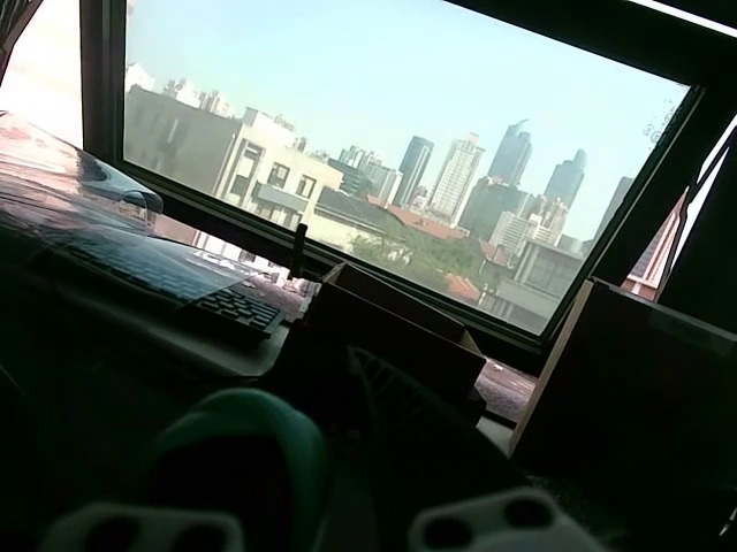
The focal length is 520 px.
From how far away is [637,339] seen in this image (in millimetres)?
534

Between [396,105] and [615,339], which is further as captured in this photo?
[396,105]

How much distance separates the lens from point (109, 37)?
822mm

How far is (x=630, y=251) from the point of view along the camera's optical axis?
875 millimetres

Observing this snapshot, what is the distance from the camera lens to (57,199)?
585 millimetres

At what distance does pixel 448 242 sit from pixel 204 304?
1.785 ft

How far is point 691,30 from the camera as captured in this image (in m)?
0.68

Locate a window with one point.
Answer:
(402,174)

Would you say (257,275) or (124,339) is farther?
(257,275)

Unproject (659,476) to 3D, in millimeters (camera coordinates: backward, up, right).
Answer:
(-529, -204, 281)

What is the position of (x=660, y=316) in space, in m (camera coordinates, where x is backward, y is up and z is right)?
(-0.525, -0.041, 0.280)

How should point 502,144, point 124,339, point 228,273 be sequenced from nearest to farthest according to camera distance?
point 124,339 < point 228,273 < point 502,144

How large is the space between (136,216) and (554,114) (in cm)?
63.3

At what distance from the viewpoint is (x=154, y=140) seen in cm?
95.7

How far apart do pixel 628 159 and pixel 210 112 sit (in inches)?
27.92

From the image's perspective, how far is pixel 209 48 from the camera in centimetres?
86.9

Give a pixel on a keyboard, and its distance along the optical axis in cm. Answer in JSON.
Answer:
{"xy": [173, 283], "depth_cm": 51.5}

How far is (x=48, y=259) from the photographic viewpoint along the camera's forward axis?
468 millimetres

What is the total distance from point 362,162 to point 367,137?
45 millimetres
